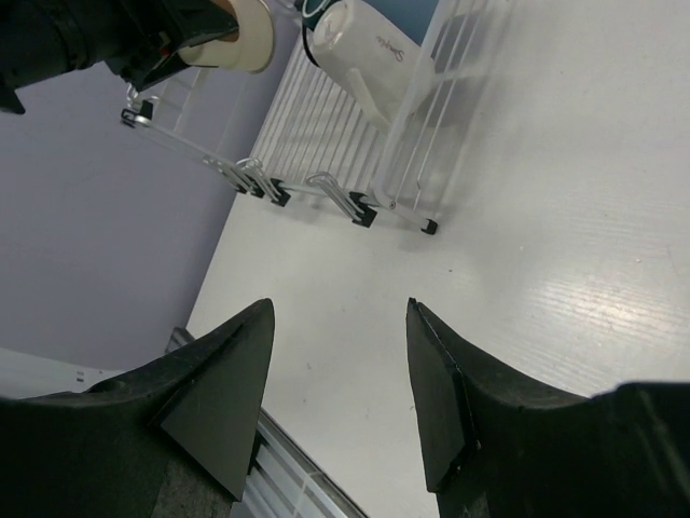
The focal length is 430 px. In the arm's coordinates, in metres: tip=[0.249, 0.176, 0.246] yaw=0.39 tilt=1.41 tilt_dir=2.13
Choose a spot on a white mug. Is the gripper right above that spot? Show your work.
White mug: at (360, 49)
Spot straight below the gripper: (589, 388)
Offset right in the image ≈ -0.079 m
Offset up in the image ≈ 0.291 m
Image right, in the arm's axes = (cos(yaw), sin(yaw)) = (cos(0.39), sin(0.39)) = (0.925, 0.380)
Image up, in the arm's axes = (-sin(yaw), cos(yaw)) = (-0.380, 0.925)
Move = offset right × image right + offset up × image up = -0.079 × (0.925, 0.380) + 0.291 × (-0.380, 0.925) = (-0.184, 0.239) m
New position = tip + move = (0.249, 0.176) + (-0.184, 0.239) = (0.065, 0.415) m
Length of the move = √((-0.184)² + 0.239²) = 0.302 m
Lined up (within 0.02 m)? 0.302 ≥ 0.02, so no
